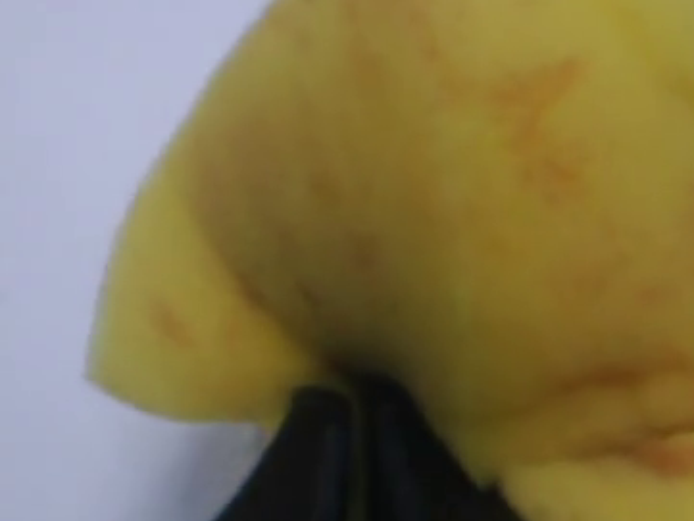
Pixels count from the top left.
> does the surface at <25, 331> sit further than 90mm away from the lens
yes
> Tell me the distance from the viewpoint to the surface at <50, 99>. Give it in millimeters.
195mm
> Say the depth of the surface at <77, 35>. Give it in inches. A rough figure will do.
8in
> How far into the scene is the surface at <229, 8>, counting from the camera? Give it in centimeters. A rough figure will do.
19cm
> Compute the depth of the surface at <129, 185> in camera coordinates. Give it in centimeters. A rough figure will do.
18cm
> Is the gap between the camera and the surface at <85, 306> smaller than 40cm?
yes
